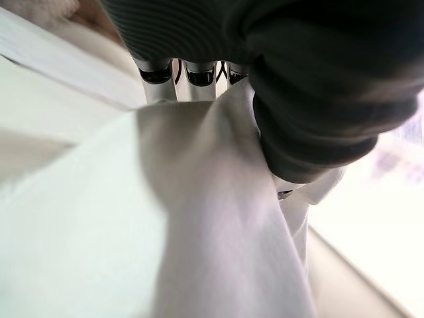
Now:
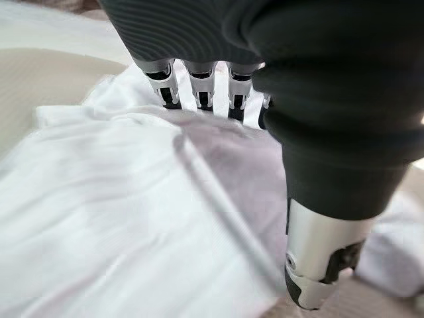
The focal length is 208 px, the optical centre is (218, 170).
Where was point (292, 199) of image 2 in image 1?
on the gripper
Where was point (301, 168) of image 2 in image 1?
on the gripper
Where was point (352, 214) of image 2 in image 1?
on the gripper
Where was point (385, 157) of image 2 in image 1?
on the gripper
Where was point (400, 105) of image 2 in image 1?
on the gripper
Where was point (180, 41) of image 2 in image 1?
on the gripper
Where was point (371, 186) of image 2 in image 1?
on the gripper
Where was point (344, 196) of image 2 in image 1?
on the gripper
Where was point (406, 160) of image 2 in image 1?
on the gripper
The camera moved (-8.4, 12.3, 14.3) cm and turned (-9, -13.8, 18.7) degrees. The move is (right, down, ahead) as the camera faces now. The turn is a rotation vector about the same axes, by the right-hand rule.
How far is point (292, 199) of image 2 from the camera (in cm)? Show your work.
Match in image 1: it moves with the camera, so can't triangulate
Depth ≈ 6.8 cm
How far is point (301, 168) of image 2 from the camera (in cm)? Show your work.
Match in image 1: it moves with the camera, so can't triangulate
Depth ≈ 5.9 cm
